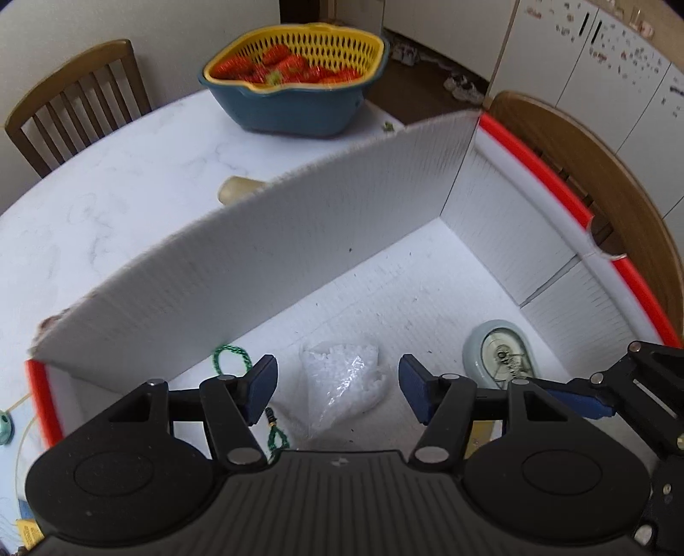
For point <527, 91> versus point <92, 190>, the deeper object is point <527, 91>.
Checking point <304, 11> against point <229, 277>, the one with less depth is point <229, 277>.
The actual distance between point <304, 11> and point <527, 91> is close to 1994 mm.
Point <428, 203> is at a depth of 223 mm.
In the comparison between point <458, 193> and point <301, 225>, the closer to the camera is point <301, 225>.
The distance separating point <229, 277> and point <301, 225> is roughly 45 mm.
